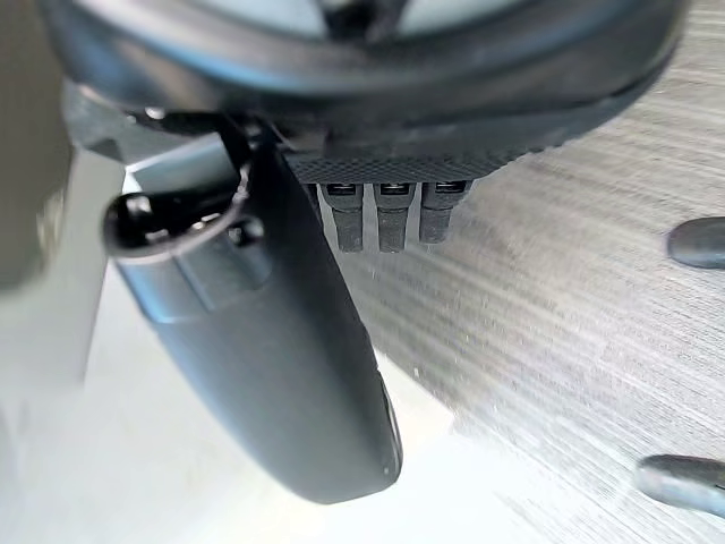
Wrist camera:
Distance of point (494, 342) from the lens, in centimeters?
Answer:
Point (494, 342) appears at a camera distance of 63.7 cm.
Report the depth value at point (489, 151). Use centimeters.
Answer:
Point (489, 151) appears at a camera distance of 7.0 cm.
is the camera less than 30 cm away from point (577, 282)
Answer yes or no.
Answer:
no
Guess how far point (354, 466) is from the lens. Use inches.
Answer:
The camera is separated from point (354, 466) by 2.8 in.
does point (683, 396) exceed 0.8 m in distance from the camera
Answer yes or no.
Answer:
no
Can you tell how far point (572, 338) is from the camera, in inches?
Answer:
From where the picture was taken, point (572, 338) is about 22.2 in away.
